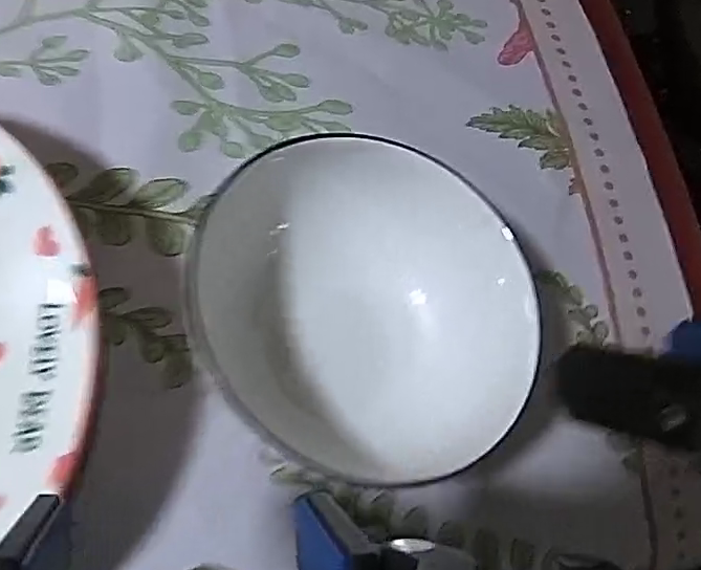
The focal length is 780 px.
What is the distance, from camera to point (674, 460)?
332 millimetres

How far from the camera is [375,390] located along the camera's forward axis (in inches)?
11.56

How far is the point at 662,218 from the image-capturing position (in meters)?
0.390

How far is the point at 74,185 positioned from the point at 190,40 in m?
0.092

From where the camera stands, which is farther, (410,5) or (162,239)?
(410,5)

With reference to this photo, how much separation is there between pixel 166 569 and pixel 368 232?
0.475 ft

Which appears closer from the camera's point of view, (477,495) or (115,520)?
(115,520)

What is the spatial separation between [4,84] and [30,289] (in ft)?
0.373

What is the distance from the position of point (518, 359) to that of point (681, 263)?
17.1 centimetres

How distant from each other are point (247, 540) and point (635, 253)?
9.28 inches

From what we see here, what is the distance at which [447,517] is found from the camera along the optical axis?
28.4cm

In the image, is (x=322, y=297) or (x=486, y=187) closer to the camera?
(x=322, y=297)

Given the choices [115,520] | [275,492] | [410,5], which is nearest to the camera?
[115,520]

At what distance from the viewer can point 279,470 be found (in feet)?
0.881

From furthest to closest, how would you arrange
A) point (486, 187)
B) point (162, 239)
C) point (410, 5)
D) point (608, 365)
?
1. point (410, 5)
2. point (486, 187)
3. point (162, 239)
4. point (608, 365)

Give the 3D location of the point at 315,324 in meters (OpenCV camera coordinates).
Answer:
(-0.013, 0.015, 0.296)

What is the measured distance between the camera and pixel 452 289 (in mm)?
294

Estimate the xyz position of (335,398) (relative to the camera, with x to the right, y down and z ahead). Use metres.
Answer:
(-0.005, 0.041, 0.287)

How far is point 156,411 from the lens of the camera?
0.262 metres

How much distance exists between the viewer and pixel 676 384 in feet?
0.481

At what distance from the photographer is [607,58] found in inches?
16.81

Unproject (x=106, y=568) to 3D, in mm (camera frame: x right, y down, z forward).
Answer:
(-77, 93, 235)

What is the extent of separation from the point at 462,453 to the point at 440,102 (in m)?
0.181
